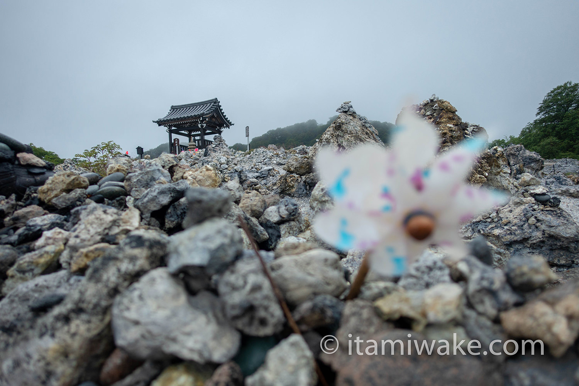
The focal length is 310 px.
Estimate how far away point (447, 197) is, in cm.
33.9
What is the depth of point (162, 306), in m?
0.385
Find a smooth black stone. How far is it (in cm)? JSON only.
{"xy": [46, 302], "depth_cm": 46.0}
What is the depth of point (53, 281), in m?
0.537
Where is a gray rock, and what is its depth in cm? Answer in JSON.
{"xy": [171, 322], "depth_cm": 37.8}
